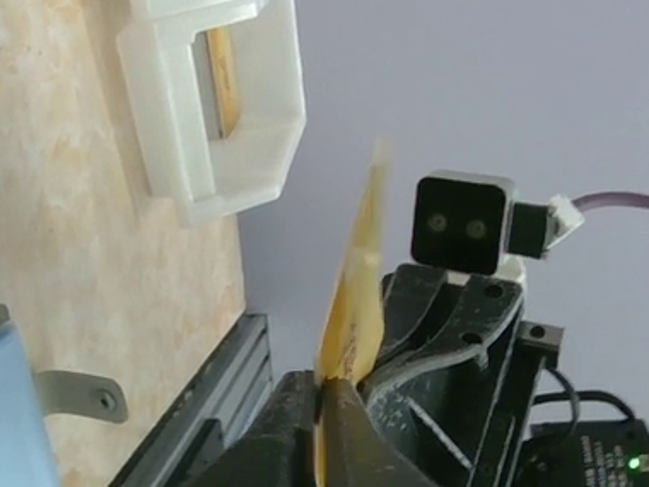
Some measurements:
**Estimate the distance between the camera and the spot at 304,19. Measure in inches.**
27.2 in

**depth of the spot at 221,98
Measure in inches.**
20.9 in

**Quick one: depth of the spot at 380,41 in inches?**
27.1 in

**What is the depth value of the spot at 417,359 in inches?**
9.4 in

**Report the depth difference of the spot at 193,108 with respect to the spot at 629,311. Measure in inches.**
-11.6 in

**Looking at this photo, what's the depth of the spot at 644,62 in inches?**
26.1 in

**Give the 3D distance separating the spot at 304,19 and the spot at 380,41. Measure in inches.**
2.8 in

